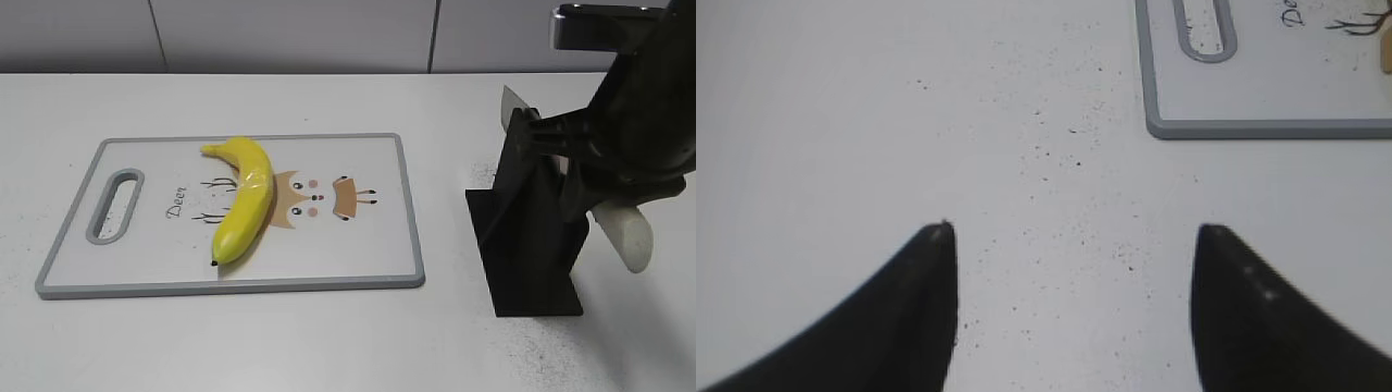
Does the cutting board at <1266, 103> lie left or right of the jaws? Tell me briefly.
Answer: From what I can see, right.
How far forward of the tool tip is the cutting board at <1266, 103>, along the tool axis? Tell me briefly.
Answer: Approx. 28.2 cm.
